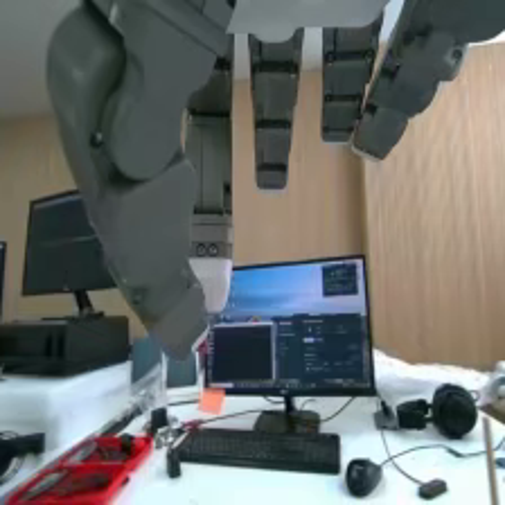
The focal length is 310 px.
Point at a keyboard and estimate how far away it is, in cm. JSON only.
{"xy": [312, 454], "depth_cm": 77.0}
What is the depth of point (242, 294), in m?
1.073
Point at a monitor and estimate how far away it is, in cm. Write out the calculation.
Location: (287, 330)
Endpoints: (207, 342), (369, 329)
Span in pixels = sqrt((369 - 207)**2 + (342 - 329)**2) = 163 px
Actual span ~ 53.1 cm
Distance from the camera = focal length * actual span / span in pixels = 310 * 53.1 / 163 = 101.0 cm
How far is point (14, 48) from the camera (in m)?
2.511
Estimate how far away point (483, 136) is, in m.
2.394
